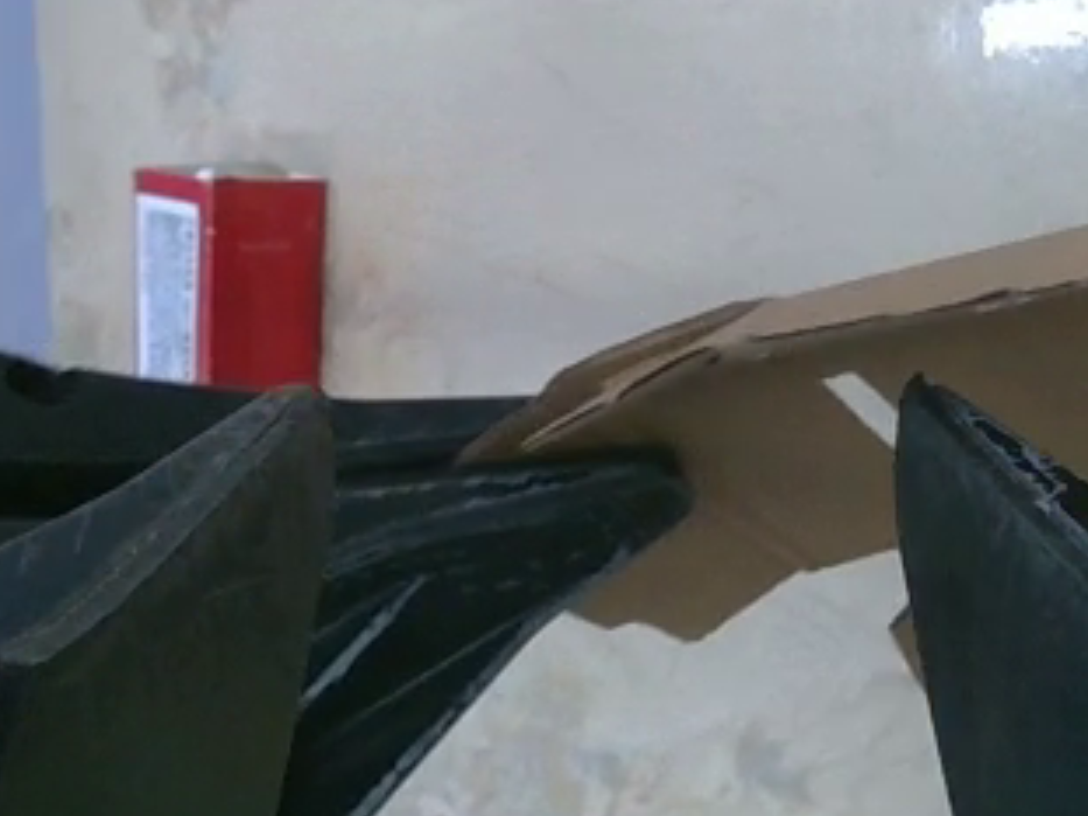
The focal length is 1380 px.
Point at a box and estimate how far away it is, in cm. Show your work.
Pixel: (229, 246)
Edge pixels: (138, 278), (323, 278)
Size in the image = 323 - 138 = 185 px
Real size ~ 6.0 cm
Distance from the camera = focal length * real size / size in the image = 1380 * 6.0 / 185 = 44.8 cm
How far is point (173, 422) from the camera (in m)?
0.165
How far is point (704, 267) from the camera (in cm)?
33.6
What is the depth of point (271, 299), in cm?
43.8
